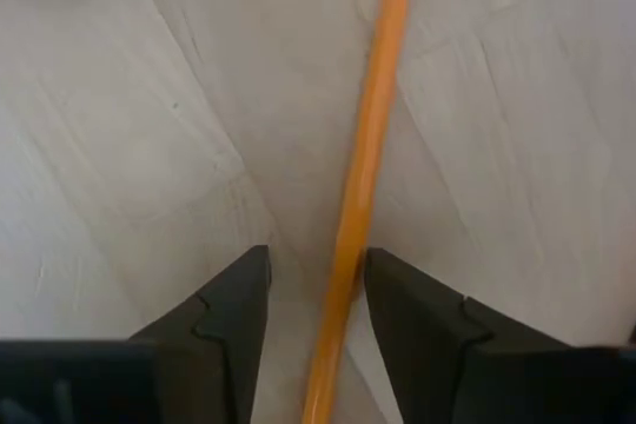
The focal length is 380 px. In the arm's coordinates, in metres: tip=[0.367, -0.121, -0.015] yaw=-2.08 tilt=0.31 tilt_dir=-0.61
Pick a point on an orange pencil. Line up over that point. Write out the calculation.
Orange pencil: pixel (359, 224)
Going straight down, the gripper lands at: (314, 275)
Error right in the image ≈ 0.011 m
Error up in the image ≈ 0.015 m
Image right, in the arm's axes = (cos(yaw), sin(yaw)) = (cos(-2.08), sin(-2.08)) = (-0.487, -0.873)
Image up, in the arm's axes = (-sin(yaw), cos(yaw)) = (0.873, -0.487)
Move = error right · image right + error up · image up = 0.011 · (-0.487, -0.873) + 0.015 · (0.873, -0.487) = (0.008, -0.017) m
Goal = tip + move = (0.367, -0.121) + (0.008, -0.017) = (0.375, -0.138) m
Distance to move = √(0.008² + (-0.017)²) = 0.019 m
Lined up already (within 0.02 m)? 0.019 < 0.02, so yes
